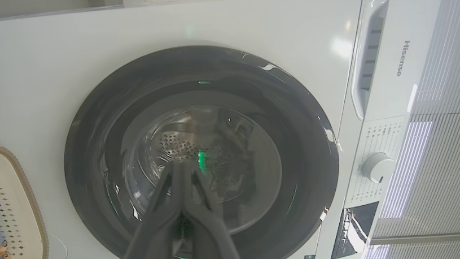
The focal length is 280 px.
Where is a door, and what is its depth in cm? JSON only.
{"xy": [279, 90], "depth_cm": 39.4}
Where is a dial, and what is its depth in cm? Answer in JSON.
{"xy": [377, 167], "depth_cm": 46.5}
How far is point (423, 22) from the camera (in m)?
0.380
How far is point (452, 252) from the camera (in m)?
1.604
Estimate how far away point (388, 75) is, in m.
0.410
